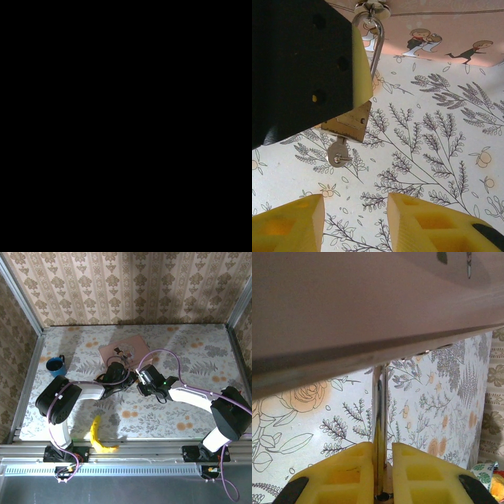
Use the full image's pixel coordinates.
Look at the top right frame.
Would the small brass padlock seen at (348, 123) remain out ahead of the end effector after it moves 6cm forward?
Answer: no
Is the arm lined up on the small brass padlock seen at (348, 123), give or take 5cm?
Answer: yes
